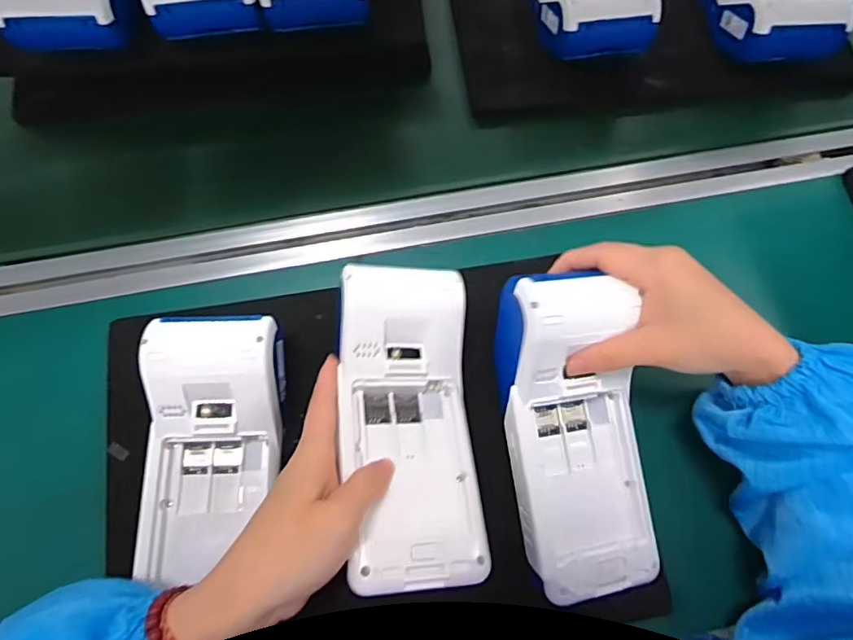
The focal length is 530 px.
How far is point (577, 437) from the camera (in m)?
0.297
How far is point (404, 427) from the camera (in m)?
0.295
